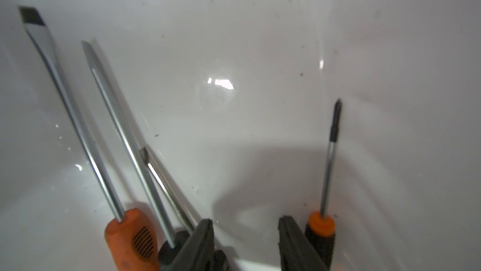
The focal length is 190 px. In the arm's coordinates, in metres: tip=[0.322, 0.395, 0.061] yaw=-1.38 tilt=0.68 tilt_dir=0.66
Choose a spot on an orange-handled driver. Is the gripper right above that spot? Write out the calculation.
Orange-handled driver: at (129, 231)
Where the gripper would land: (251, 223)
Error right in the image ≈ -0.065 m
Error up in the image ≈ -0.006 m
Image right, in the arm's axes = (cos(yaw), sin(yaw)) = (cos(-1.38), sin(-1.38)) = (0.190, -0.982)
Image up, in the arm's axes = (-sin(yaw), cos(yaw)) = (0.982, 0.190)
Move = error right · image right + error up · image up = -0.065 · (0.190, -0.982) + (-0.006) · (0.982, 0.190) = (-0.018, 0.063) m
New position = tip + move = (0.322, 0.395) + (-0.018, 0.063) = (0.304, 0.458) m
Length of the move = √((-0.018)² + 0.063²) = 0.066 m
Lined up (within 0.02 m)? 0.066 ≥ 0.02, so no
